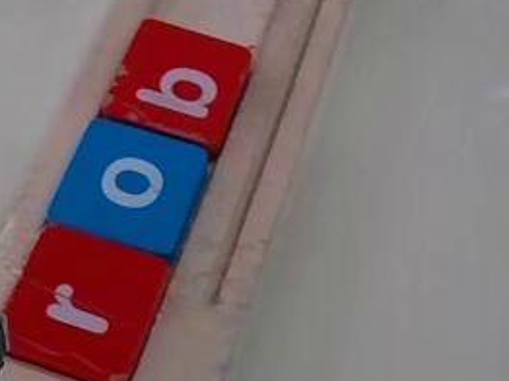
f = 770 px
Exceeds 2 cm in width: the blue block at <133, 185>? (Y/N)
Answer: Y
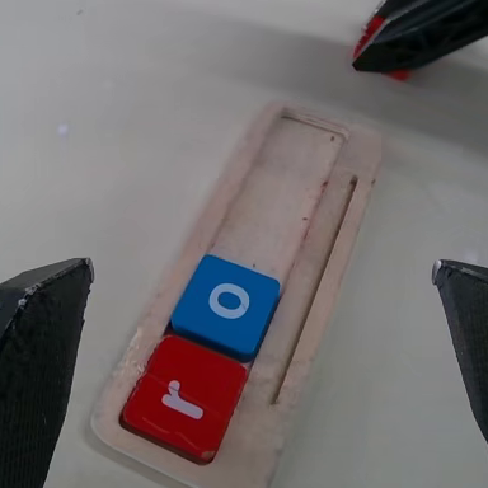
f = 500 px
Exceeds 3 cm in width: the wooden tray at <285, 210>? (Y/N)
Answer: Y
